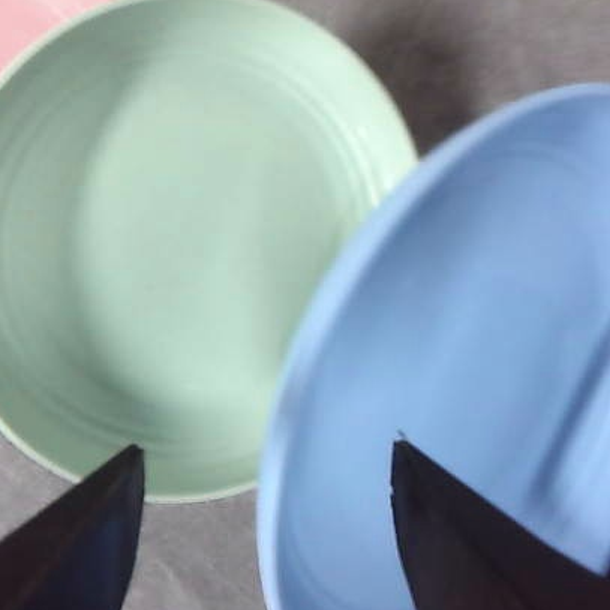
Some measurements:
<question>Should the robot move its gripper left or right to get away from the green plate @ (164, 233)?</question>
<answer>right</answer>
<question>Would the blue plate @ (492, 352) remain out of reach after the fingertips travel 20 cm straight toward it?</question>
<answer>no</answer>
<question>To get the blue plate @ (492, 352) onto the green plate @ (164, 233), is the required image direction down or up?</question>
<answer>up</answer>
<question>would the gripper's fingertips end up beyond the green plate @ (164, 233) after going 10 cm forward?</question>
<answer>no</answer>
